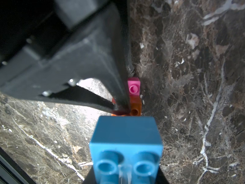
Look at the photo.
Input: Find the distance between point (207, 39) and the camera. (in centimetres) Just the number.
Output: 11.9
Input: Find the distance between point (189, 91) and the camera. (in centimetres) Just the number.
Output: 14.0
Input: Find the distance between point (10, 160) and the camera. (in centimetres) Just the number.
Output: 19.1
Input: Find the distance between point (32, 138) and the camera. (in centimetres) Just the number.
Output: 17.2
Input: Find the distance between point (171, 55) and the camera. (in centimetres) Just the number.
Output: 12.5
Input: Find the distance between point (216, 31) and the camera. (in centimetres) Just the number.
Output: 11.6
